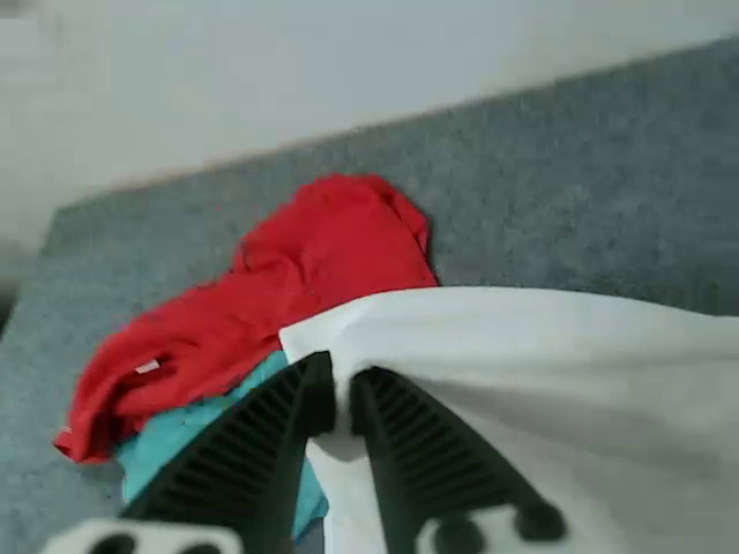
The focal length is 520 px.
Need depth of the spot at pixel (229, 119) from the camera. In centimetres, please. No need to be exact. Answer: I'd say 54 centimetres.
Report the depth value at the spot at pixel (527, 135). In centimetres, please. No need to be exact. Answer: It's roughly 49 centimetres from the lens.
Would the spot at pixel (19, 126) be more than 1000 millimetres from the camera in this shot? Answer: nope
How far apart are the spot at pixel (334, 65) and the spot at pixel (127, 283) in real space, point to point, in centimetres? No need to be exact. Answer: Roughly 30 centimetres in a straight line.
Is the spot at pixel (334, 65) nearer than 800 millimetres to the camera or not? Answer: yep
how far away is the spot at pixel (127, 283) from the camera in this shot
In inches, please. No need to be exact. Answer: Around 21 inches.
